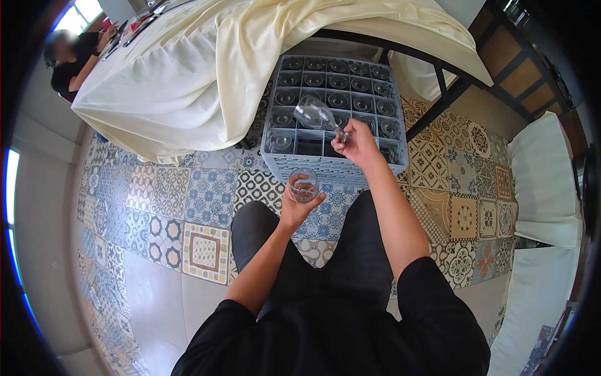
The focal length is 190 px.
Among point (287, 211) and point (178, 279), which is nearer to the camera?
point (287, 211)

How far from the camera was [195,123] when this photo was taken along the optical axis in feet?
2.202

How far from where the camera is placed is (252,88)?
1.274ft

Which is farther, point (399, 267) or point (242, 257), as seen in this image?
point (242, 257)

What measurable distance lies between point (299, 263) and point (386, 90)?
2.399 ft

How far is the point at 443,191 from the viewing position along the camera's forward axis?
0.917 m

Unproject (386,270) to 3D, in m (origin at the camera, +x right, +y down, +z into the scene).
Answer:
(0.227, 0.213, 0.465)

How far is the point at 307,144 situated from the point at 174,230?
0.859 m

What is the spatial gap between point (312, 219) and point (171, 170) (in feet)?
2.891

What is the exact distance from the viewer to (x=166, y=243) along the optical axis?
883 millimetres

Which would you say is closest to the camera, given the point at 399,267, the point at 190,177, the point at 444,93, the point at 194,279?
the point at 399,267

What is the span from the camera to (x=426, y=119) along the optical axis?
0.584 m

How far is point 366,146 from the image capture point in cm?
42.4

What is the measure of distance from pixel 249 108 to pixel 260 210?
0.943 feet

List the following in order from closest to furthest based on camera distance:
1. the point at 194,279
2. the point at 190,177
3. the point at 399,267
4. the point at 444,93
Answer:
the point at 399,267, the point at 444,93, the point at 194,279, the point at 190,177

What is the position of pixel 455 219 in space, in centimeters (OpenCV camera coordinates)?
(91.0, 16.0, 88.2)

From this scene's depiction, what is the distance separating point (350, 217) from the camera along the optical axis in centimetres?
61.4

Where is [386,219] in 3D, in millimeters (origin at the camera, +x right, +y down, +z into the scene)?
(184, 58, 400)

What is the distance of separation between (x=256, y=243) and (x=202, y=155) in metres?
0.743

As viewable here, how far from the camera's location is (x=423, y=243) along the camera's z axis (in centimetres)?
34.3

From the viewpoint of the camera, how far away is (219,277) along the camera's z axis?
33.91 inches

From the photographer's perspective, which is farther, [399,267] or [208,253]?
[208,253]

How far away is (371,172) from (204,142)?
0.757m
